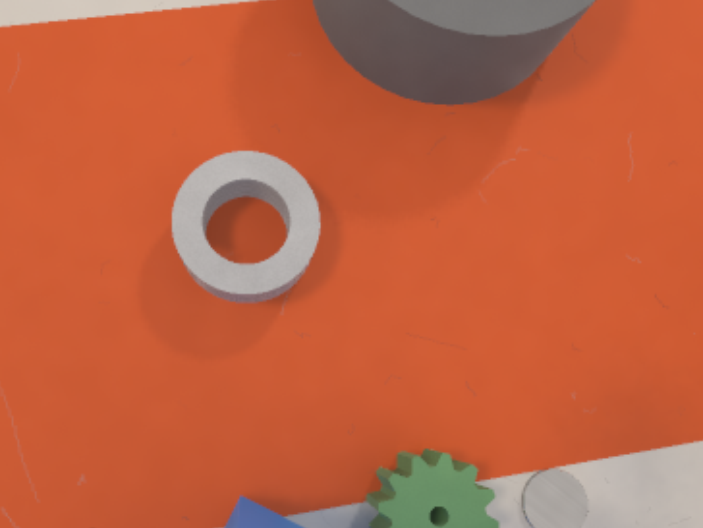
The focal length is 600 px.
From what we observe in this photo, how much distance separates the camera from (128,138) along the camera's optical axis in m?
0.237

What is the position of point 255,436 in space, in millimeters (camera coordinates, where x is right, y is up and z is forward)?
(-36, -64, 219)

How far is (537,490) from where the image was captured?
0.230m

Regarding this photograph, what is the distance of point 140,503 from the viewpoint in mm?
206

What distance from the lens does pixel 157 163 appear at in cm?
23.6

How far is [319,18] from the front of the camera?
0.260 m

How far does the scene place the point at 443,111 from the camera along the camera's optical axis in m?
0.262

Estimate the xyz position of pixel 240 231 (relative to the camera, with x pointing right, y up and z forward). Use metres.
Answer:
(-0.044, 0.013, 0.236)

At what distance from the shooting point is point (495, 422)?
23.5 centimetres

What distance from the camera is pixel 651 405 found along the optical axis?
24.7 cm
